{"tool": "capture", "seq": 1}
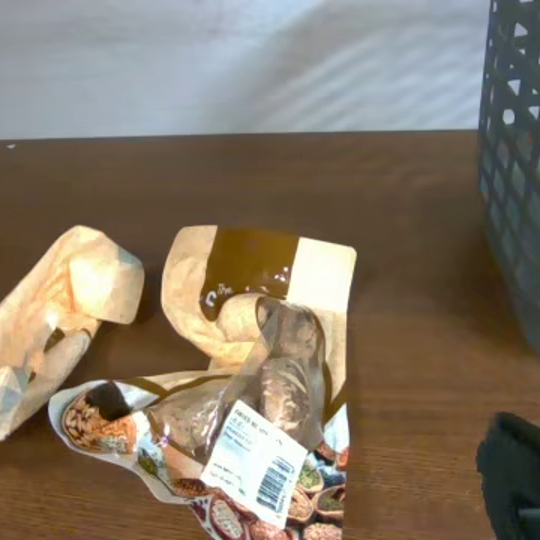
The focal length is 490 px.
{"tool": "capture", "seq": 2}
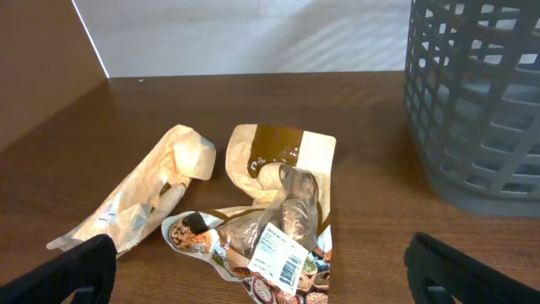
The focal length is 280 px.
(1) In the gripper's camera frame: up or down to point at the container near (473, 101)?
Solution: up
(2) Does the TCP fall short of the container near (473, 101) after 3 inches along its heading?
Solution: Yes.
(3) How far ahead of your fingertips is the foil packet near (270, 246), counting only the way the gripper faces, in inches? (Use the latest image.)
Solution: 3.7
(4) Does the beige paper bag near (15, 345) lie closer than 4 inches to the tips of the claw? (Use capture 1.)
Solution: No.
